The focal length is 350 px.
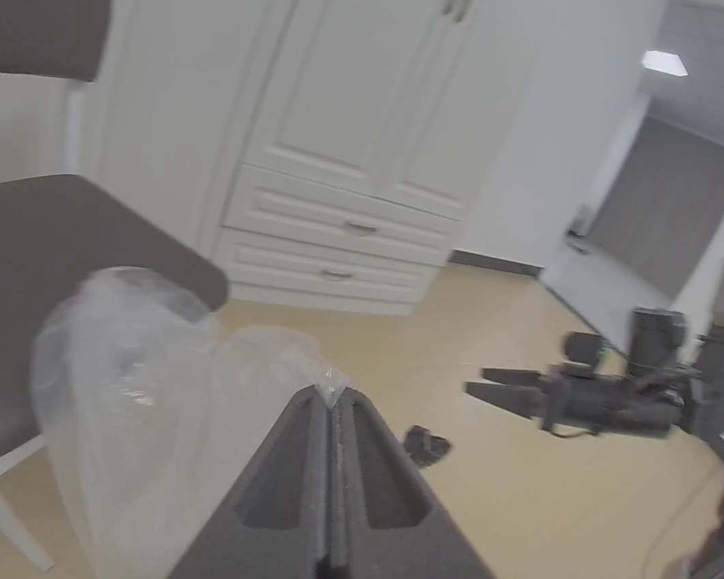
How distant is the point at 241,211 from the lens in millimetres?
876

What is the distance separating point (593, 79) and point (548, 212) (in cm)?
90.1

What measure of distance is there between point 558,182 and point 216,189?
213.1 centimetres

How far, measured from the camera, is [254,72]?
66.5cm

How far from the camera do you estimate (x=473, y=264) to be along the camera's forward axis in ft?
7.36

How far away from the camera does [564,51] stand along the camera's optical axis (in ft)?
4.91

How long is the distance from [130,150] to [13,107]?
0.30m

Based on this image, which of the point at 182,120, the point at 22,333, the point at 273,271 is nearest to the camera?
the point at 22,333

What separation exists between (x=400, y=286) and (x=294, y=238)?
18.28 inches

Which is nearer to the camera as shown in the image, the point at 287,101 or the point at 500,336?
the point at 287,101

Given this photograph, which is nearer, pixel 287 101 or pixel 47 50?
pixel 47 50

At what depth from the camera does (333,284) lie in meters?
1.17

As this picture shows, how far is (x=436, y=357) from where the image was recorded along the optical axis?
128.2 centimetres

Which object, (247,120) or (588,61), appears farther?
(588,61)

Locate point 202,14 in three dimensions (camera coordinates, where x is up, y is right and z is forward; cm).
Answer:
(56.2, -33.0, 54.1)

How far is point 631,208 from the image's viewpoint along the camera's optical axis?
16.599 feet

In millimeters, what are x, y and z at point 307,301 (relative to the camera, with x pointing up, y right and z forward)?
(-40, -181, 1174)

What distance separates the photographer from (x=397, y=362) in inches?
46.01

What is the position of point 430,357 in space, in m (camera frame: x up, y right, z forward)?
(-0.244, 0.242, 1.266)

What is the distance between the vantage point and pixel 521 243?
7.552 feet

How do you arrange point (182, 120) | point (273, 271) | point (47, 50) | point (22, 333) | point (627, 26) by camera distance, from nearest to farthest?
point (22, 333), point (47, 50), point (182, 120), point (273, 271), point (627, 26)

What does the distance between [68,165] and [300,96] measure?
0.53 m

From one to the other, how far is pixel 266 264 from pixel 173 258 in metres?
0.60
